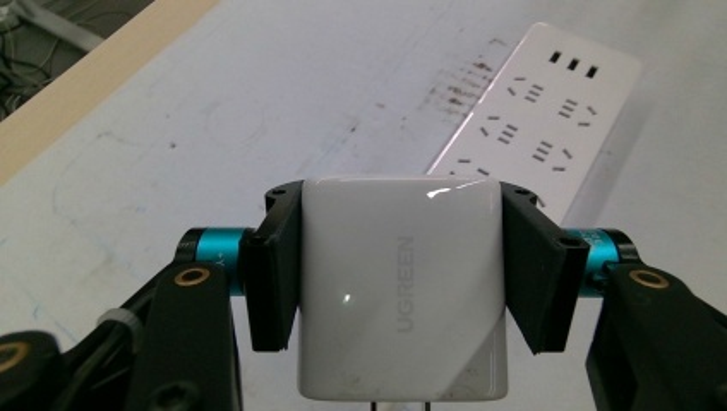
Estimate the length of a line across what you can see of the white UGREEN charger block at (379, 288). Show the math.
Actual size ≈ 5.1 cm
Edges: (302, 288), (503, 288)
Size in the image = 503 - 302 = 201 px
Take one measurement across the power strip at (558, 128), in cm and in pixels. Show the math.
Actual size ≈ 8.4 cm
Edges: (486, 91), (598, 150)
Size in the image = √((598 - 486)² + (150 - 91)²) = 127 px
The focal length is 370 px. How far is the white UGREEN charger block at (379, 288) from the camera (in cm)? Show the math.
Distance from the camera = focal length · actual size / size in the image = 370 · 5.1 / 201 = 9.4 cm
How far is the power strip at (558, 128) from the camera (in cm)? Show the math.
Distance from the camera = focal length · actual size / size in the image = 370 · 8.4 / 127 = 24.5 cm
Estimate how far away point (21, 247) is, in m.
0.275
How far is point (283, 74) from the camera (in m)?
0.329
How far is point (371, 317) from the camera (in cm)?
9.2
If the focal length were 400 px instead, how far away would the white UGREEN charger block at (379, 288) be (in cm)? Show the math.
Distance from the camera = focal length · actual size / size in the image = 400 · 5.1 / 201 = 10.1 cm
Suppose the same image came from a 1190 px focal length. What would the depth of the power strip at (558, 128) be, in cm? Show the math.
Distance from the camera = focal length · actual size / size in the image = 1190 · 8.4 / 127 = 78.7 cm
